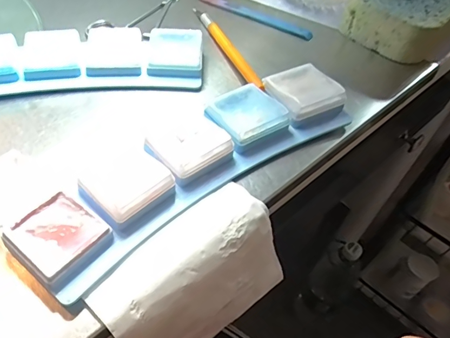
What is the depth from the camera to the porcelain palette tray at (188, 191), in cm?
23.9
